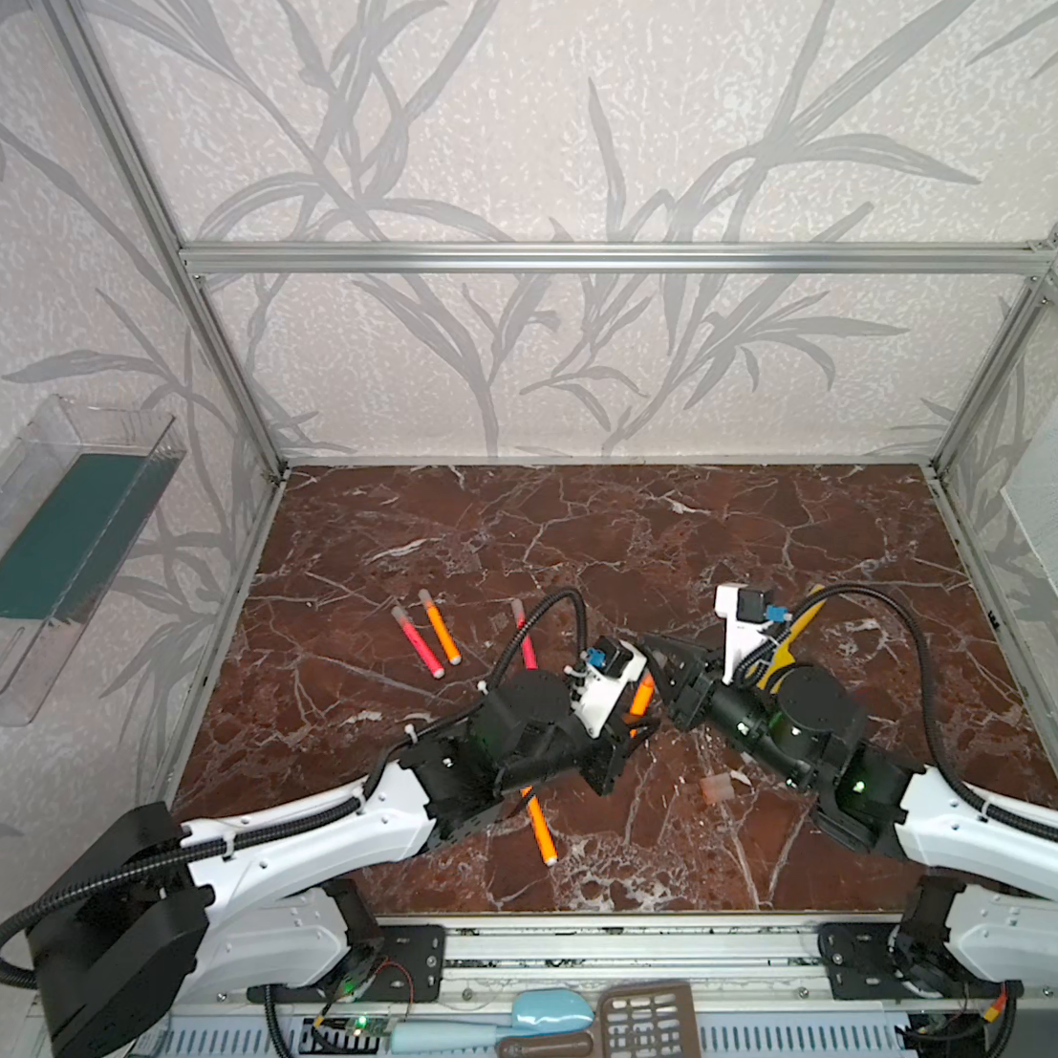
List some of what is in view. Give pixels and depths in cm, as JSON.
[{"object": "clear pen cap pair", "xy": [717, 788], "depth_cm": 86.8}, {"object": "orange pen beside red", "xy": [426, 597], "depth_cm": 105.1}, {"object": "green circuit board", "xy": [322, 1035], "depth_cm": 73.3}, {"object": "clear pen cap pair", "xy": [714, 791], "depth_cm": 86.9}, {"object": "brown slotted spatula", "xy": [646, 1038], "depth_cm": 71.5}]
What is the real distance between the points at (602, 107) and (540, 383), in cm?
42.7
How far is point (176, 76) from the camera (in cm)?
80.7
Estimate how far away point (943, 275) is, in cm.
101.5
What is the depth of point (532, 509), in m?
1.178
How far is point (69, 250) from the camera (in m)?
0.791
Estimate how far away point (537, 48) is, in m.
0.795
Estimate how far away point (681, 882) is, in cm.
81.1
